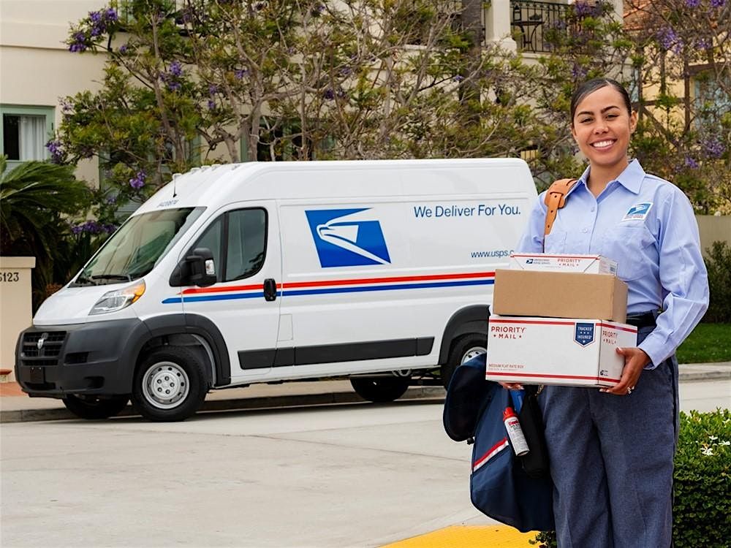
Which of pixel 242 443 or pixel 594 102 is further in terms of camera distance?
pixel 242 443

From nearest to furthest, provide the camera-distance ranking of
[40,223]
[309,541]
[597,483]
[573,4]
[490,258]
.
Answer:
[597,483]
[309,541]
[490,258]
[40,223]
[573,4]

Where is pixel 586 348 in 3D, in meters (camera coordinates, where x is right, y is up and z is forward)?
(0.67, -0.23, 4.00)

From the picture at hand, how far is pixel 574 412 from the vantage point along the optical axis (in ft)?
13.7

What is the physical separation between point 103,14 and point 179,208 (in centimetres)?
697

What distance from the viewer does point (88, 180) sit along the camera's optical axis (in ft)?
71.4

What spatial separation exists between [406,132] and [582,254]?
17.9 m

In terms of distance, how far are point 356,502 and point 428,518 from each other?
0.69 metres

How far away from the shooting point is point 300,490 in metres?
9.27

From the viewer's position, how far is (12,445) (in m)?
12.1

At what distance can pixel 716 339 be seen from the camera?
2566cm

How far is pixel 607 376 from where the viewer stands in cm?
399

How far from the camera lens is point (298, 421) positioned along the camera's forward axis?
555 inches

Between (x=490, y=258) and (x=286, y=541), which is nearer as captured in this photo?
(x=286, y=541)

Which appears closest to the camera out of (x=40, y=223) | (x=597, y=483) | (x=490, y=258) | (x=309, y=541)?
(x=597, y=483)

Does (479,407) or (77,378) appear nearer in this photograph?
(479,407)

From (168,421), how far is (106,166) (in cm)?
800

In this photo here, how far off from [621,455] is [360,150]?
17039 millimetres

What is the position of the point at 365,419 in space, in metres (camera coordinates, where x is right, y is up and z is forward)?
(0.00, -1.58, 14.27)

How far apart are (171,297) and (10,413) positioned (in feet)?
8.22

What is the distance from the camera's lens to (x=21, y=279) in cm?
1933

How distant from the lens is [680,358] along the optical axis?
22703 mm

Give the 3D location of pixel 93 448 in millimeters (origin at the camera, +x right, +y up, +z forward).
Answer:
(-2420, -1560, 11766)
